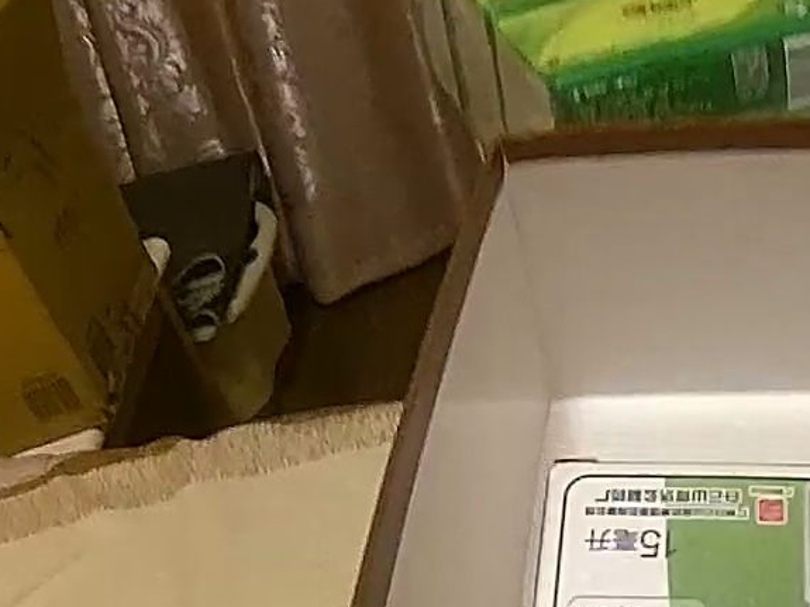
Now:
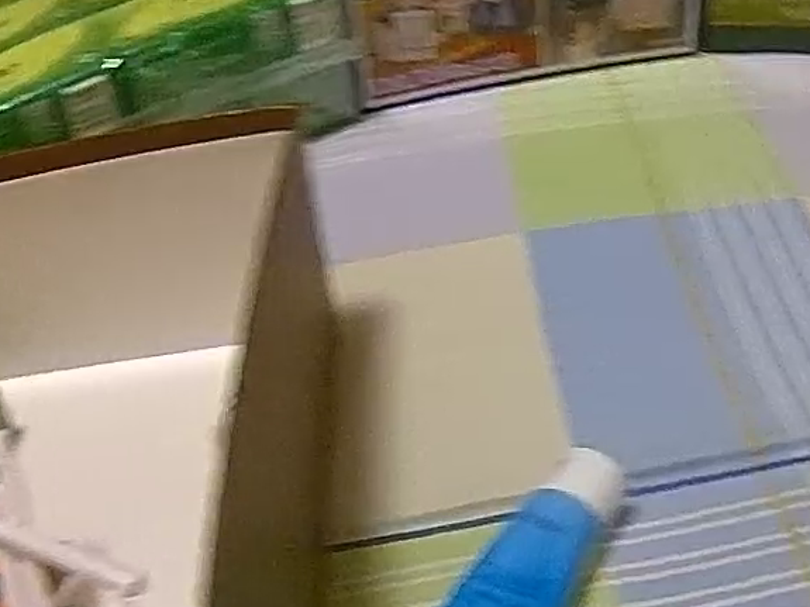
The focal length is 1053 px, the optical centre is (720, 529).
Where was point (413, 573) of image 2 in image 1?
out of view
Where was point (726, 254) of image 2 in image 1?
out of view
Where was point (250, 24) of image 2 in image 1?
out of view
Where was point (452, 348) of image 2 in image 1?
out of view
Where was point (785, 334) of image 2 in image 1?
out of view
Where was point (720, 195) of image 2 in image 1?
out of view
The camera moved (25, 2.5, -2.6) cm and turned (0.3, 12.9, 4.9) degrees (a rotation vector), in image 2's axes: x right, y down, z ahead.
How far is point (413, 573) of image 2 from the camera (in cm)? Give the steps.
Same point in image 1: out of view, so can't triangulate
Depth ~ 37.1 cm
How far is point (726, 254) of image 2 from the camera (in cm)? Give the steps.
Same point in image 1: out of view, so can't triangulate
Depth ~ 50.1 cm
